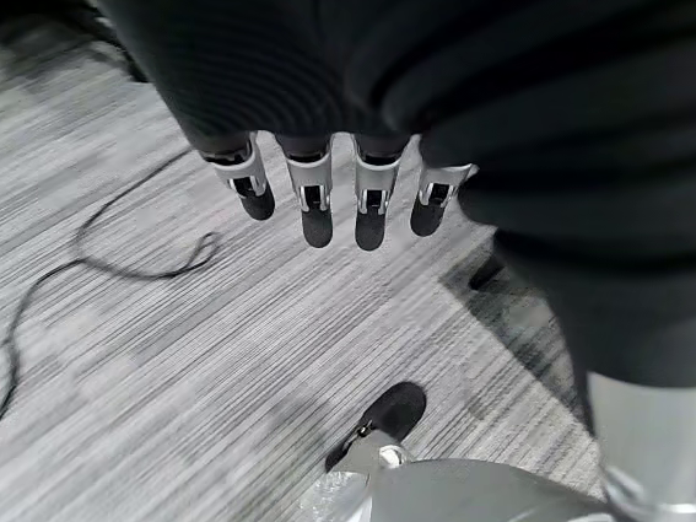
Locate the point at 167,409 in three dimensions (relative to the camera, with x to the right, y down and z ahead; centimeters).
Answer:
(-26.3, 21.8, 56.0)

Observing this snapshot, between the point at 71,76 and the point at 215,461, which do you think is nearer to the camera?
the point at 215,461

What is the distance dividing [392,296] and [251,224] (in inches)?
11.00

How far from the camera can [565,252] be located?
0.065 metres

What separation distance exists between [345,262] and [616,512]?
0.577 m

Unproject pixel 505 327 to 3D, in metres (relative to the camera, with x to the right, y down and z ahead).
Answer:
(0.267, 0.114, 0.641)

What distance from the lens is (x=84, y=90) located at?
0.782 meters

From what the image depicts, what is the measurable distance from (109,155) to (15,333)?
13.28 inches

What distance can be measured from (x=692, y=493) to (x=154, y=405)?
618mm

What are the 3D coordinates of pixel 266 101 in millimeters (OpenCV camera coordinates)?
(-15, -29, 75)

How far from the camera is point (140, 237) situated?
0.670 m

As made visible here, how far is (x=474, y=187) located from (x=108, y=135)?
846 millimetres

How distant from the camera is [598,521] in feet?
0.417

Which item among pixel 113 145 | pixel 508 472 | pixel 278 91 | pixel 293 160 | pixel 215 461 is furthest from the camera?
pixel 113 145

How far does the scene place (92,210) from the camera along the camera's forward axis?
2.246 ft

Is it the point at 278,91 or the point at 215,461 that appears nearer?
the point at 278,91

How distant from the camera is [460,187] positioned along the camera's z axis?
78 mm

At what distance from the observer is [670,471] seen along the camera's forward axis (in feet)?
0.290

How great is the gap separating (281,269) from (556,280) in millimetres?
613

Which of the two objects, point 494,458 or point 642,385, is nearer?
point 642,385

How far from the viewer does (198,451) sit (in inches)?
21.24

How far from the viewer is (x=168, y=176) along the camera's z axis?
0.722m

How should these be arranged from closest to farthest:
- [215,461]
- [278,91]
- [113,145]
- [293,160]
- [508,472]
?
1. [278,91]
2. [293,160]
3. [508,472]
4. [215,461]
5. [113,145]
